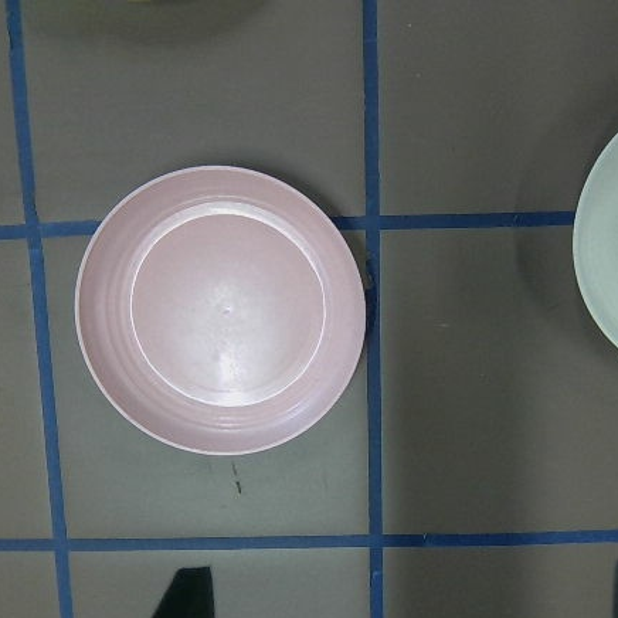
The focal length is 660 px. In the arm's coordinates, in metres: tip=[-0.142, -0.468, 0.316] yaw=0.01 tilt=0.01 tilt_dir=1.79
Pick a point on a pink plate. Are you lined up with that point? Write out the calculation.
Pink plate: pixel (221, 309)
Where the gripper would land: (379, 375)
Offset right in the image ~ -0.113 m
Offset up in the image ~ 0.052 m
Image right, in the arm's axes = (cos(yaw), sin(yaw)) = (cos(0.01), sin(0.01)) = (1.000, 0.010)
Image up, in the arm's axes = (-sin(yaw), cos(yaw)) = (-0.010, 1.000)
Move = offset right * image right + offset up * image up = -0.113 * (1.000, 0.010) + 0.052 * (-0.010, 1.000) = (-0.114, 0.051) m
Target = tip + move = (-0.142, -0.468) + (-0.114, 0.051) = (-0.256, -0.417) m
Distance to move = sqrt((-0.114)**2 + 0.051**2) = 0.125 m
Lined up (within 0.02 m)? 0.125 >= 0.02, so no
